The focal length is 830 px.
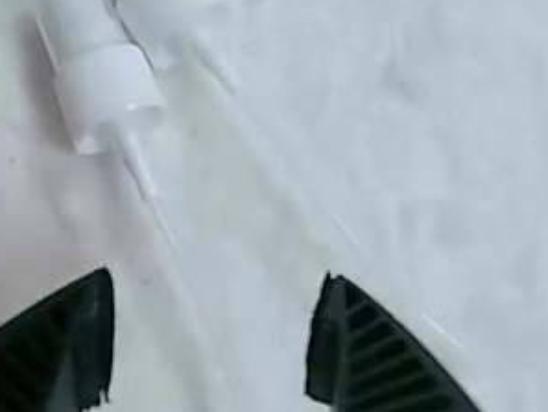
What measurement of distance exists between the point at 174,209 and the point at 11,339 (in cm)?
9.3

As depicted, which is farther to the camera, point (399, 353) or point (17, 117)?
point (17, 117)

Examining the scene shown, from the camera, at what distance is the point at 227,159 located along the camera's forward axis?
0.684 ft

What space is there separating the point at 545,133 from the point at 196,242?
0.094 meters

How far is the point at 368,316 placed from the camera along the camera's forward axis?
0.132 meters

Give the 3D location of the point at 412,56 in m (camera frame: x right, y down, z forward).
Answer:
(0.036, -0.039, 0.223)

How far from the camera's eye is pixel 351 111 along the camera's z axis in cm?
21.6

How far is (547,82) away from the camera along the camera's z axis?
0.744ft

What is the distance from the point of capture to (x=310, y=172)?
21.1 cm

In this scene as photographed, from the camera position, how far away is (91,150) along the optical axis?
0.202 m

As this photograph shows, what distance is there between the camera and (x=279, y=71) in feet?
0.709

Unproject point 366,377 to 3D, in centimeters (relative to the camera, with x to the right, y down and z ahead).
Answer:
(1.3, 2.4, 11.6)

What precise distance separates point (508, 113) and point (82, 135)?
0.109 m

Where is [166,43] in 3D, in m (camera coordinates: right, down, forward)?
(-0.027, -0.041, 0.207)

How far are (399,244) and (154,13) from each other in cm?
8.4

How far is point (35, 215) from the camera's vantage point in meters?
0.200

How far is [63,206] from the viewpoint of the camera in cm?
20.1

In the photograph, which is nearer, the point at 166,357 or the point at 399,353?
the point at 399,353

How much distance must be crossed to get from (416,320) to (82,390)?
0.103m

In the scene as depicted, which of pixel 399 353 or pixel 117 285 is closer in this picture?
pixel 399 353

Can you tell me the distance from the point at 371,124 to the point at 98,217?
2.88 inches
